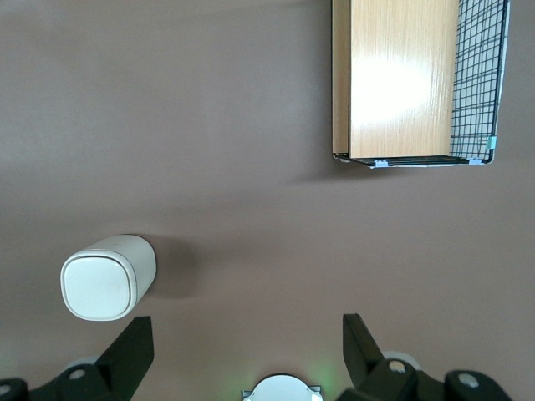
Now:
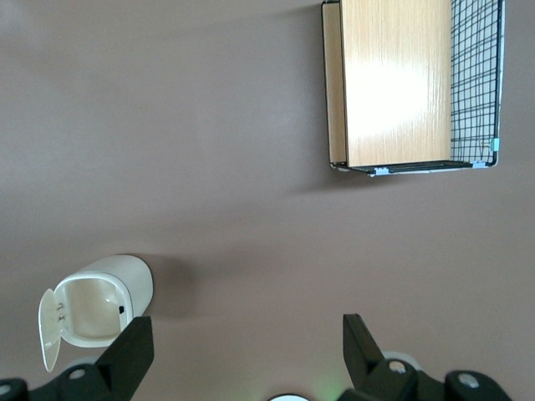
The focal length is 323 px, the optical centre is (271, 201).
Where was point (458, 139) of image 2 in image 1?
[458, 135]
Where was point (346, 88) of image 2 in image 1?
[351, 81]
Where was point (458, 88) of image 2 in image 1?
[460, 86]
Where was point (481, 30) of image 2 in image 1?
[485, 29]
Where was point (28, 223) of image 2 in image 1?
[37, 200]
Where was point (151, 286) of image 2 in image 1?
[155, 265]
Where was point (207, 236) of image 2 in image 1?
[210, 220]
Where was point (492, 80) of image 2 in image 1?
[493, 79]
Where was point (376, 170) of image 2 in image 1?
[376, 162]
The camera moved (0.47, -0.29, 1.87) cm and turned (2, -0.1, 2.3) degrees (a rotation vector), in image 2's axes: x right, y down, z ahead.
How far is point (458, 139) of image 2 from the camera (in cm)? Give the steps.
Same point in image 1: (458, 135)
Lens distortion: small
Corrected for the turn = (458, 135) rotated by (-2, 0.1, -2.3) degrees = (455, 139)
Parallax in x = 455 - 458 = -3 px, too small to triangulate
Depth ≈ 46.8 cm
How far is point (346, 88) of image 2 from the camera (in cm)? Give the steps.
Same point in image 1: (351, 81)
Lens distortion: small
Corrected for the turn = (351, 81) rotated by (-2, 0.1, -2.3) degrees = (346, 91)
Parallax in y = 91 - 88 = 3 px, too small to triangulate
Depth ≈ 46.8 cm
